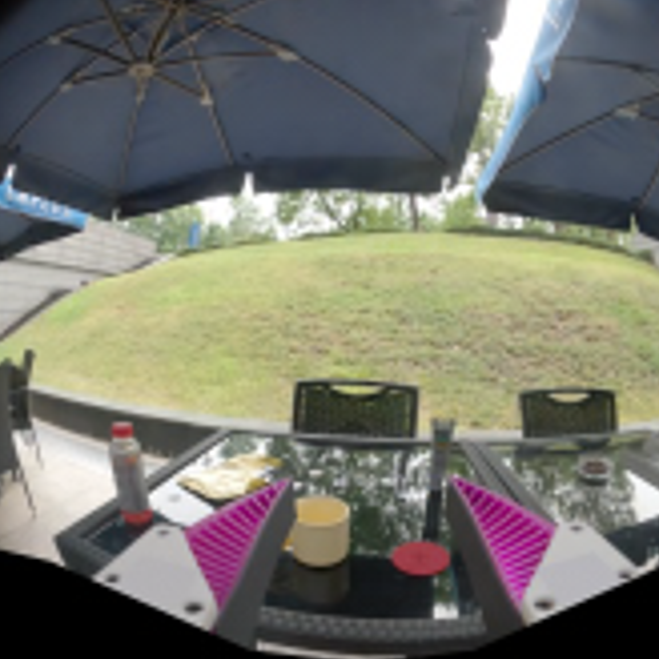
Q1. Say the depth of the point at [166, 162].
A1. 203.1 centimetres.

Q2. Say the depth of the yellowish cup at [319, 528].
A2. 41.4 centimetres.

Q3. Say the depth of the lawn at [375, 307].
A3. 445.3 centimetres.

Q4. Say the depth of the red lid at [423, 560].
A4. 42.5 centimetres.

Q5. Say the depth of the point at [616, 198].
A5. 168.6 centimetres.

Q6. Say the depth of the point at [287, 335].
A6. 412.9 centimetres.

